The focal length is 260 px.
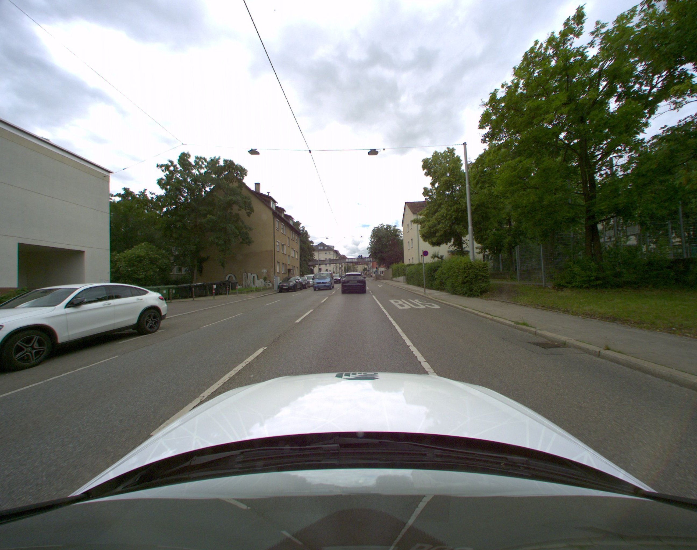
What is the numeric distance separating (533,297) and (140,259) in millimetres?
34114

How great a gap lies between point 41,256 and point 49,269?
3.44ft

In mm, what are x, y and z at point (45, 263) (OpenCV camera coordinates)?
(-20735, -699, 17557)

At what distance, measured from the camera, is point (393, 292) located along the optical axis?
67.0 feet

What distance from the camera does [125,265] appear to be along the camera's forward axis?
26321 millimetres

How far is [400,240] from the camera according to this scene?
195 ft

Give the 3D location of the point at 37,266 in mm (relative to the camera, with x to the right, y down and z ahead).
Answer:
(-21216, -446, 17511)

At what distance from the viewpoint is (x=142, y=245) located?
32.2 m

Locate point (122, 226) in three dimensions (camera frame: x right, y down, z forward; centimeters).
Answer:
(-2770, -557, 3132)

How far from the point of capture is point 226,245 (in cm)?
2865

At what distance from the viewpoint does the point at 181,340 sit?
6.67 meters

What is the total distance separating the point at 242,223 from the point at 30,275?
56.1ft

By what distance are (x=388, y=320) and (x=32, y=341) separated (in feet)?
26.8

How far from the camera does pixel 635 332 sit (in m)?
5.33

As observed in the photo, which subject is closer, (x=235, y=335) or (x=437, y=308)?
(x=235, y=335)

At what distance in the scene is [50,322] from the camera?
5388 mm

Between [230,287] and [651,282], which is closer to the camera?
[651,282]

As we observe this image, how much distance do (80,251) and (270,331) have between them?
62.6ft

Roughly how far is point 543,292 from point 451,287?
218 inches

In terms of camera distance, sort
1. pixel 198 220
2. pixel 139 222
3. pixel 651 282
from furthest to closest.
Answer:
pixel 139 222
pixel 198 220
pixel 651 282

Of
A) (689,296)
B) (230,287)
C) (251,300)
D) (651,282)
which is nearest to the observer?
(689,296)

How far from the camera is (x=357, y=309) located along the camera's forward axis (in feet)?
36.6
